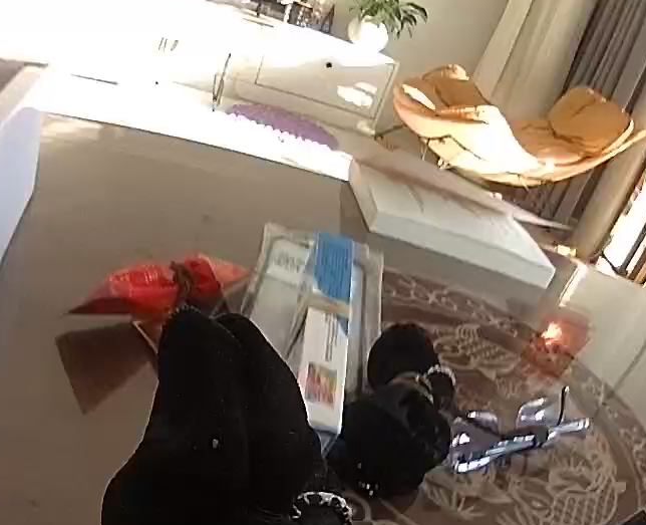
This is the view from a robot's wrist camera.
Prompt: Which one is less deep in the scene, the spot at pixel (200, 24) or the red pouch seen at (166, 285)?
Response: the red pouch seen at (166, 285)

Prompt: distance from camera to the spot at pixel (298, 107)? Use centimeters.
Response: around 292.6 cm

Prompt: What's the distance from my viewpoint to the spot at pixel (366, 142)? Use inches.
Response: around 111.0 in

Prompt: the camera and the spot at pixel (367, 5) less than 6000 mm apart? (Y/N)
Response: Y

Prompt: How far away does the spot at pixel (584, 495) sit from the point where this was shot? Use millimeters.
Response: around 341 mm

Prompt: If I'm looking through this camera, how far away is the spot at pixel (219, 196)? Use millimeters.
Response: around 520 mm

